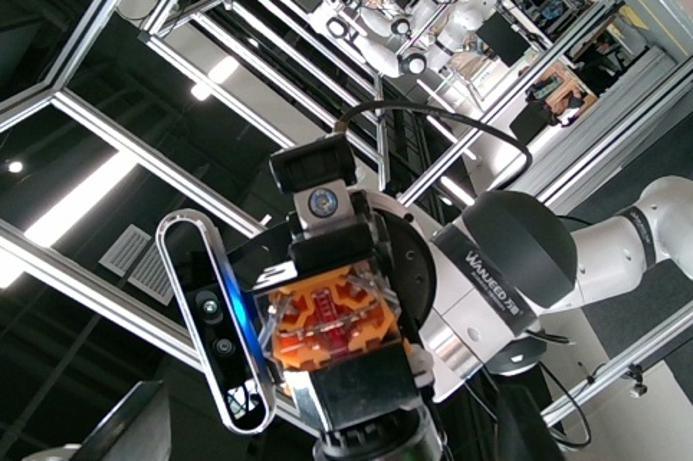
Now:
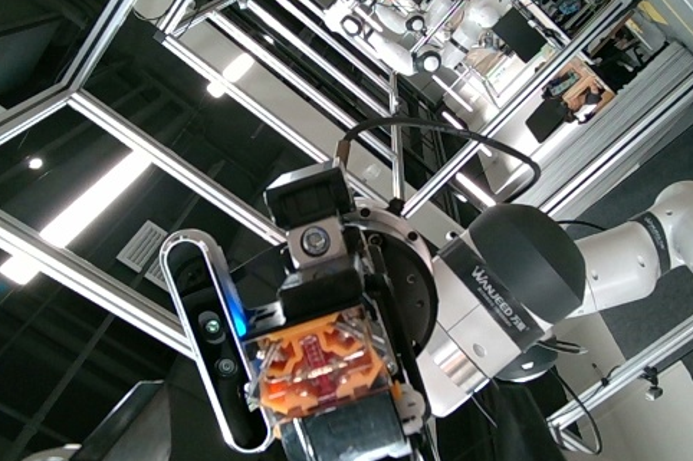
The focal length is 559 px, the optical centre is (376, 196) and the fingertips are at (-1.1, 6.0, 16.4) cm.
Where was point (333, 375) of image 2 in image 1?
[345, 329]
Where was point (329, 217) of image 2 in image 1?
[336, 180]
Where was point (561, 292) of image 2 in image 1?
[553, 275]
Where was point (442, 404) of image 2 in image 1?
[438, 387]
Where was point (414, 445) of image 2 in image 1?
[425, 400]
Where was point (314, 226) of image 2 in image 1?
[321, 188]
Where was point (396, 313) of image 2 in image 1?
[396, 287]
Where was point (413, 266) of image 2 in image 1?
[412, 242]
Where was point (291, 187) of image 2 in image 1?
[296, 153]
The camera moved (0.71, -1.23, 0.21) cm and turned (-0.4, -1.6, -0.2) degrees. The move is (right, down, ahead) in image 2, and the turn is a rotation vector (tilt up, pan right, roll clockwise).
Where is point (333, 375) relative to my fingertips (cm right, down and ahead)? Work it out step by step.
Match in image 1: (345, 329)
Lens distortion: small
Corrected for the turn = (345, 329) rotated by (0.4, 1.6, 0.2) degrees = (360, 325)
Disparity in y = 325 - 375 = -50 px
Pixels from centre = 325 - 196 = 129 px
Depth = (focal length * move down - pixels from centre * move ahead) / disparity = (559 * (-1.23) - 129 * 0.21) / (-50) = (-687.57 - 27.09) / (-50) = -714.66 / (-50) = 14.3 cm
Right of the camera = (x - centre x) * depth / focal length = (333 - 376) * 14.3 / 559 = -1.1 cm
Down from the camera = (y - centre y) * depth / focal length = (375 - 196) * 14.3 / 559 = 4.6 cm
From the fingertips = (right, down, depth) - fingertips = (-1.1, 4.6, 14.3) - (-1.1, 6.0, 16.4) = (0.0, -1.4, -2.1) cm
Would the fingertips close on that exact spot? maybe
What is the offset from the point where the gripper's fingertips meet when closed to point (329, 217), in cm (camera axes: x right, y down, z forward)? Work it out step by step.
Match in image 1: (336, 180)
Lens distortion: small
Corrected for the turn = (336, 180) rotated by (0.4, 1.6, 0.2) degrees = (352, 176)
Disparity in y = 176 - 217 = -41 px
Pixels from centre = 176 - 196 = -20 px
Depth = (focal length * move down - pixels from centre * move ahead) / disparity = (559 * (-1.23) - (-20) * 0.21) / (-41) = (-687.57 - (-4.2)) / (-41) = -683.37 / (-41) = 16.7 cm
Right of the camera = (x - centre x) * depth / focal length = (329 - 376) * 16.7 / 559 = -1.4 cm
Down from the camera = (y - centre y) * depth / focal length = (217 - 196) * 16.7 / 559 = 0.6 cm
From the fingertips = (right, down, depth) - fingertips = (-1.4, 0.6, 16.7) - (-1.1, 6.0, 16.4) = (-0.3, -5.4, 0.3) cm
Would the fingertips close on that exact spot? no
